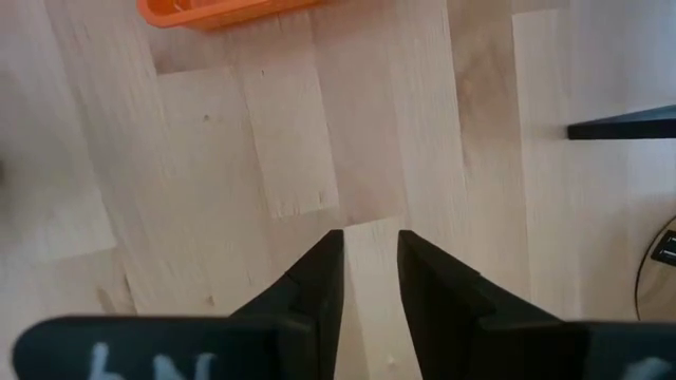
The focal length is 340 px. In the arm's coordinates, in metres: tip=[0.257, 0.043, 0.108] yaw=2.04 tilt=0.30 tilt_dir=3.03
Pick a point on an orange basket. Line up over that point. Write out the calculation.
Orange basket: pixel (203, 15)
Where the gripper would land: (323, 199)
Offset right in the picture ≈ -0.060 m
Offset up in the picture ≈ 0.090 m
Picture right, in the arm's axes = (cos(yaw), sin(yaw)) = (cos(2.04), sin(2.04)) = (-0.452, 0.892)
Picture up, in the arm's axes = (-sin(yaw), cos(yaw)) = (-0.892, -0.452)
Move = offset right × picture right + offset up × picture up = -0.060 × (-0.452, 0.892) + 0.090 × (-0.892, -0.452) = (-0.053, -0.094) m
Goal = tip + move = (0.257, 0.043) + (-0.053, -0.094) = (0.204, -0.051) m
Length of the move = √((-0.053)² + (-0.094)²) = 0.108 m
Lined up before moving (within 0.02 m)? 0.108 ≥ 0.02, so no
